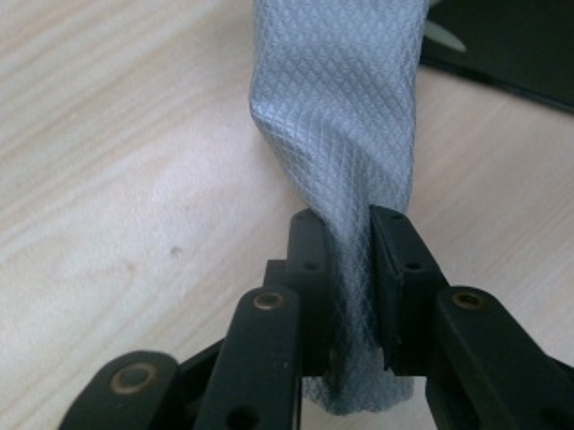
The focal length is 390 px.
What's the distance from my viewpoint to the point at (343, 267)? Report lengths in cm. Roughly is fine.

I'd estimate 9 centimetres.

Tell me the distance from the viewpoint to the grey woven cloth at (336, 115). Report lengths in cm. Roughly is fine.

It's 10 centimetres away.

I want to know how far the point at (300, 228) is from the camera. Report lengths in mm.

Somewhere near 92 millimetres.

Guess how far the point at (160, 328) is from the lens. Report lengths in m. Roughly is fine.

It's about 0.13 metres away.

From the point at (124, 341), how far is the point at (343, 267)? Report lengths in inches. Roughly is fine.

The distance is about 3 inches.

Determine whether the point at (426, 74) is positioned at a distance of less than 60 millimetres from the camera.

No

